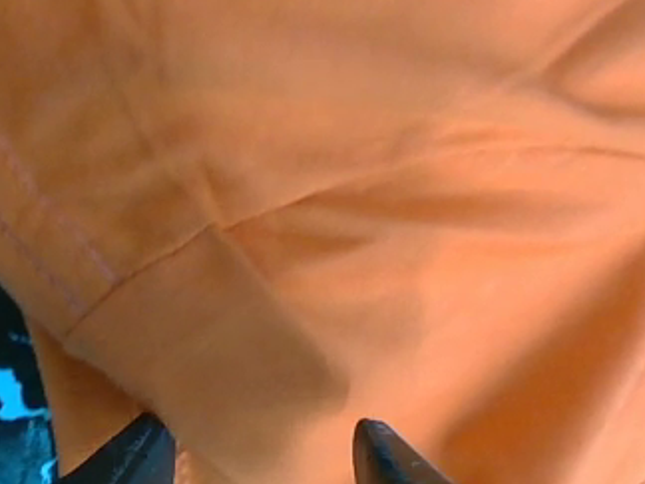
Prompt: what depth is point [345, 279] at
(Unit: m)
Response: I'd say 0.155 m.

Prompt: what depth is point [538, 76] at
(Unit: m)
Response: I'd say 0.163 m.

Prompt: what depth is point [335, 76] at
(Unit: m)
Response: I'd say 0.144 m.

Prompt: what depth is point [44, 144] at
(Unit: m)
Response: I'd say 0.125 m.

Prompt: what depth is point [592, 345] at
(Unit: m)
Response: I'd say 0.190 m.

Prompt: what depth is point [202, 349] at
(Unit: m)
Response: I'd say 0.140 m.

